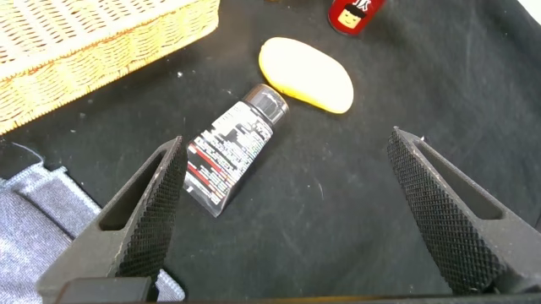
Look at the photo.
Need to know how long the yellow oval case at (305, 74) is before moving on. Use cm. Approximately 11.6 cm.
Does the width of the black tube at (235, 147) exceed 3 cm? Yes
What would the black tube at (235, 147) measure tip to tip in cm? Best guess, 13.0 cm.
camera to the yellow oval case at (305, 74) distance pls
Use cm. Around 30.0 cm.
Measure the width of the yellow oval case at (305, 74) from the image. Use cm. About 6.1 cm across.
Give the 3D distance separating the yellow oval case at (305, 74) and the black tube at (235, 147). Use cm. They're about 11.5 cm apart.
